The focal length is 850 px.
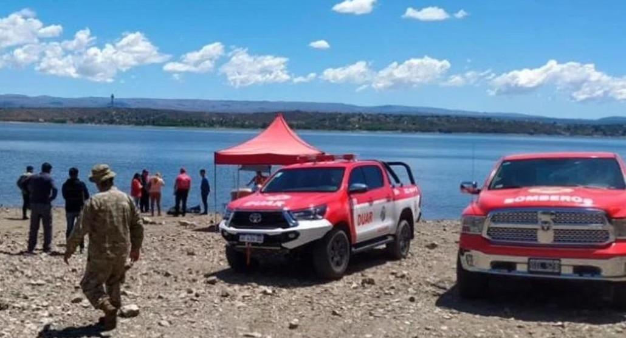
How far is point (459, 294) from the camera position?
10930mm

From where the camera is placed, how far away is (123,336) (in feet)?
29.1

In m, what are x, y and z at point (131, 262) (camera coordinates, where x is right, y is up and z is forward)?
(-1.93, -0.99, 9.07)

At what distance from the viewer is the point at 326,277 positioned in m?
12.4

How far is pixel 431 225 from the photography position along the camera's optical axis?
23.6m

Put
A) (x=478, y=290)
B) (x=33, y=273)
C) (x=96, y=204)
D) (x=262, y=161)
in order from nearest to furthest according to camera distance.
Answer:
1. (x=96, y=204)
2. (x=478, y=290)
3. (x=33, y=273)
4. (x=262, y=161)

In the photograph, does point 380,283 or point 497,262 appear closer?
point 497,262

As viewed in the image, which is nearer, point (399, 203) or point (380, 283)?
point (380, 283)

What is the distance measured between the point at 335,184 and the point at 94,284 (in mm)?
5317

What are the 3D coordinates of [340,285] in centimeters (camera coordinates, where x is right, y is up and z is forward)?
(39, -166, 1216)

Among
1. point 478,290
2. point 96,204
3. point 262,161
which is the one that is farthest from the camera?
point 262,161

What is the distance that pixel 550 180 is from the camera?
440 inches

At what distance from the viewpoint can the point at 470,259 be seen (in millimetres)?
10258

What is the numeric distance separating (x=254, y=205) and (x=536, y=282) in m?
4.16

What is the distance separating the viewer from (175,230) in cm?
2048

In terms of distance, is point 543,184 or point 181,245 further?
point 181,245

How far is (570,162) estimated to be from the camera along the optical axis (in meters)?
11.4

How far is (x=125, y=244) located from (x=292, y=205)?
12.6 ft

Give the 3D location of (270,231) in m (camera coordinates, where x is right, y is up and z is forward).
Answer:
(-0.60, -0.89, 12.16)

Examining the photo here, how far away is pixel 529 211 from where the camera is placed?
9.94m

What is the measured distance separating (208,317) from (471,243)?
10.7 ft

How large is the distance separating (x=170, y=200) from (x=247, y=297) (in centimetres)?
2610

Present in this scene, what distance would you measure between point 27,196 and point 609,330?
1782 centimetres
